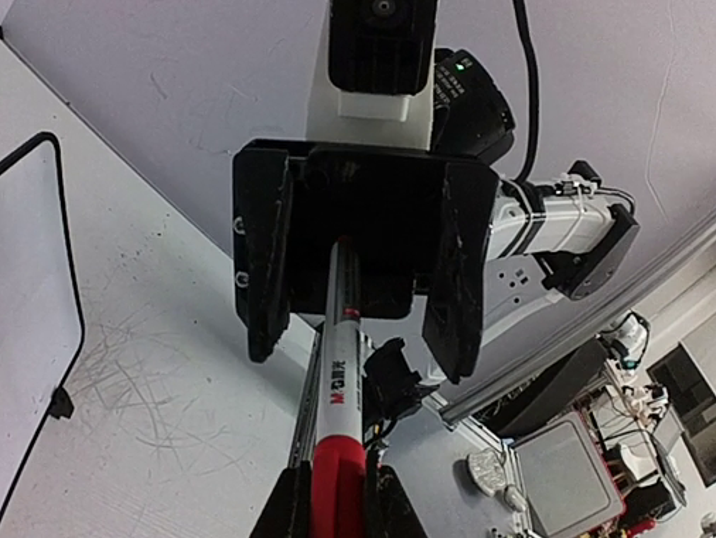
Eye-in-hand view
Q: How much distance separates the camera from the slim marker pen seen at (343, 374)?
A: 11.5 cm
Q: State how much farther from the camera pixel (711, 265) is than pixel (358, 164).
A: 463.1 cm
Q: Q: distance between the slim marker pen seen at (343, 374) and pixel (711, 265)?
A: 637.7 cm
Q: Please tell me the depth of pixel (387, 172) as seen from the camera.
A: 18.2 cm
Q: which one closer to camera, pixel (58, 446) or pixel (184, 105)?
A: pixel (58, 446)
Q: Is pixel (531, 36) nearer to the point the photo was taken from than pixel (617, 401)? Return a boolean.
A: true
